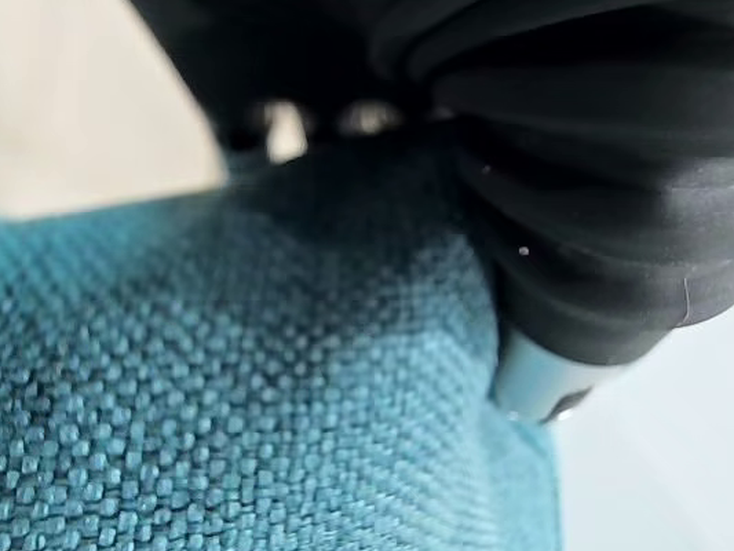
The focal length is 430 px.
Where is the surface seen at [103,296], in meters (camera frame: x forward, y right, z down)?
(0.063, -0.037, 0.003)

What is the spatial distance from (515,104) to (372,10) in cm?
2.5

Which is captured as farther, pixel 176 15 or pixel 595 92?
pixel 176 15

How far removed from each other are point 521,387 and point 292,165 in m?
0.059

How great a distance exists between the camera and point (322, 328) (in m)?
0.066

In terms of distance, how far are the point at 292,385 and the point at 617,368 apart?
0.051 metres

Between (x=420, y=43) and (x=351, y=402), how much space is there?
0.174 ft

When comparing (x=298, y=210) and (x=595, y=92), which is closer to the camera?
(x=595, y=92)

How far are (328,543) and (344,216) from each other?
51 millimetres

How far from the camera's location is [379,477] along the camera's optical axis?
65 millimetres

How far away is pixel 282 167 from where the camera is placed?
8.2 centimetres

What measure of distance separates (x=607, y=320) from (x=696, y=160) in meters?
0.023

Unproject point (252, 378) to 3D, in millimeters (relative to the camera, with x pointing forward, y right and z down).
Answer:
(62, -16, 15)

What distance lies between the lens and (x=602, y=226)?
5.7 cm

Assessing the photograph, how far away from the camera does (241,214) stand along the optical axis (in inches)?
2.89

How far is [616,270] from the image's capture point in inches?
2.37

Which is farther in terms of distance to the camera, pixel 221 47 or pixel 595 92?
pixel 221 47

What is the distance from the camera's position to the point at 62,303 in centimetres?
6.1

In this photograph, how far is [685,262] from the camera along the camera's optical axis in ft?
0.185

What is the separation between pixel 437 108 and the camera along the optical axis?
3.06 inches

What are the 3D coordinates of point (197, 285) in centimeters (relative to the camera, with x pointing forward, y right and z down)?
(6.5, -2.5, 0.2)
